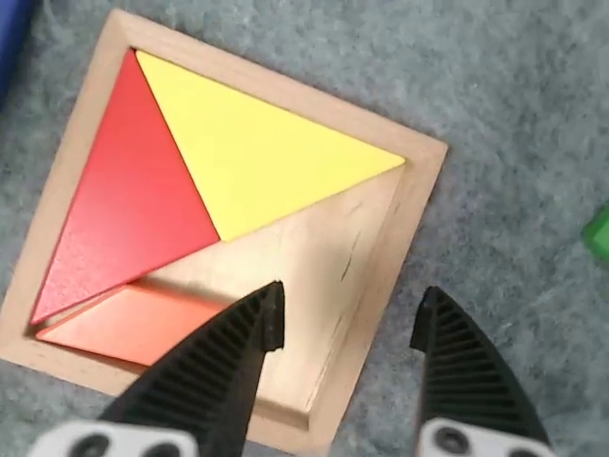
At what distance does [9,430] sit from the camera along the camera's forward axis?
0.514 feet

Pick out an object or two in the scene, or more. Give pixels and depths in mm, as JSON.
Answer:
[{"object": "red triangle", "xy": [125, 210], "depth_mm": 148}, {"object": "yellow triangle", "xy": [248, 162], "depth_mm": 151}]

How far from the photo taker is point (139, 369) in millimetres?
154

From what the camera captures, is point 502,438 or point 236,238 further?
point 236,238

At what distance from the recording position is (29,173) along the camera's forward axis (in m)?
0.154

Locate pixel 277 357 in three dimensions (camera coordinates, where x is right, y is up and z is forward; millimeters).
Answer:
(-13, -48, 161)

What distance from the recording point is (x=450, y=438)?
74 mm

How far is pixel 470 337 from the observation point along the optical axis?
105mm

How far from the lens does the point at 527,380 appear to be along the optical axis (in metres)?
0.167

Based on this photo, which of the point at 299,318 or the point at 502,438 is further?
the point at 299,318

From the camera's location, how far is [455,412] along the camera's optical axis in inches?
3.21

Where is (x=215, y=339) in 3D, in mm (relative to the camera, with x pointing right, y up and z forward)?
(-23, -26, 102)

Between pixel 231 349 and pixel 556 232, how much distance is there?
134 millimetres

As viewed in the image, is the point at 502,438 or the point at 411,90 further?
the point at 411,90

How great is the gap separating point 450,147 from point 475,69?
0.030 meters

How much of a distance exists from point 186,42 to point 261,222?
0.066 meters

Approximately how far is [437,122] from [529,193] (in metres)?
0.045

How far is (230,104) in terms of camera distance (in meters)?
0.150
